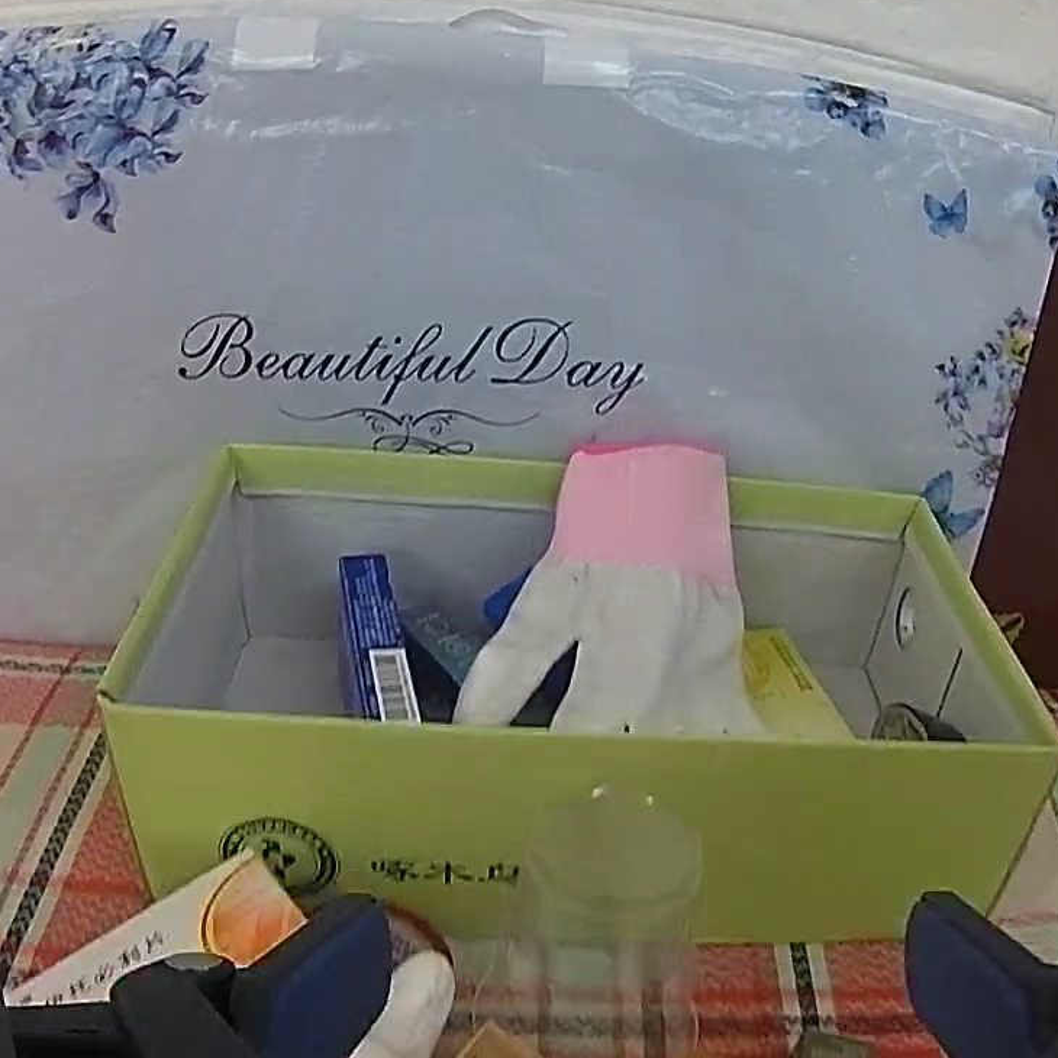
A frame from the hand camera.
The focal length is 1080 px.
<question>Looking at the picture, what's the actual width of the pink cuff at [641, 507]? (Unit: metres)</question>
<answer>~0.064 m</answer>
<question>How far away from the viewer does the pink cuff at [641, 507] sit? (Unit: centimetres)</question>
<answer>~38.3 cm</answer>
